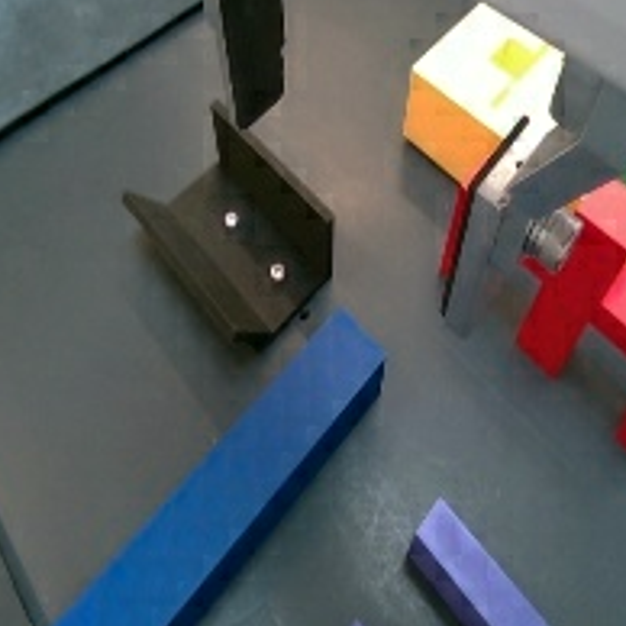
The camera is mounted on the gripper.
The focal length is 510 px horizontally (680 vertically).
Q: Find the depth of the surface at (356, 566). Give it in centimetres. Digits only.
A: 27.7
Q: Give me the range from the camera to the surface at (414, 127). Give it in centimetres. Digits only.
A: 39.7
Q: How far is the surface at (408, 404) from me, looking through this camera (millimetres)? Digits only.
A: 316
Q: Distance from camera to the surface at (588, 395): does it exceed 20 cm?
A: yep
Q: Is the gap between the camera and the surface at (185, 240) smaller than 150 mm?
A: nope
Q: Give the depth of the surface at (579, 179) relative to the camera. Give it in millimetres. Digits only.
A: 97
